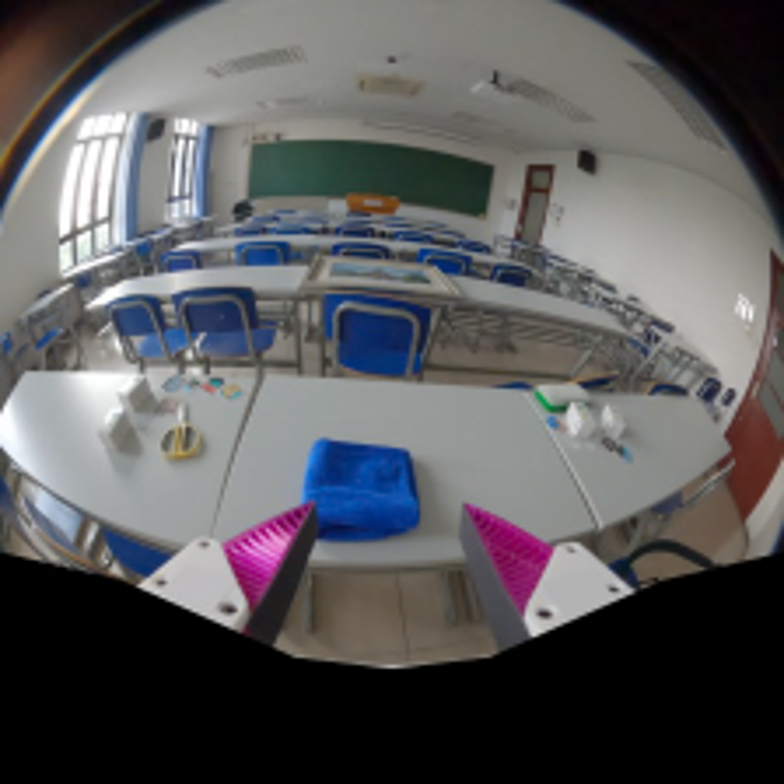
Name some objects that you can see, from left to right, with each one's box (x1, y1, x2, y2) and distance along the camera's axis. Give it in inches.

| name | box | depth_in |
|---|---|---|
| blue chair | [105, 294, 189, 371] | 38.2 |
| blue chair | [161, 252, 203, 273] | 62.4 |
| blue chair | [172, 287, 276, 374] | 42.8 |
| blue chair | [234, 242, 290, 266] | 69.9 |
| green chalkboard | [248, 140, 494, 217] | 221.4 |
| blue folded towel | [301, 438, 420, 539] | 15.4 |
| framed picture | [301, 256, 462, 301] | 50.2 |
| blue chair | [322, 294, 430, 382] | 43.2 |
| blue chair | [332, 242, 392, 259] | 70.6 |
| blue chair | [416, 248, 472, 276] | 78.4 |
| blue chair | [490, 266, 532, 287] | 79.5 |
| blue chair | [570, 371, 620, 392] | 32.2 |

